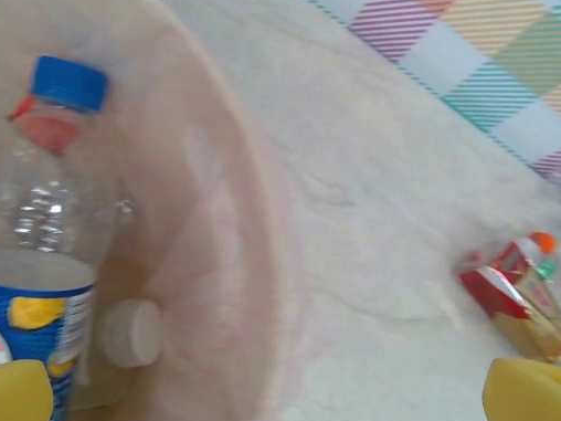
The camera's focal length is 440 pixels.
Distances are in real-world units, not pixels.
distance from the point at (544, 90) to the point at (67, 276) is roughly 62.1 cm
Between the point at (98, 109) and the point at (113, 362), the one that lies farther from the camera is the point at (113, 362).
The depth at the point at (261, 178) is 14.1 cm.
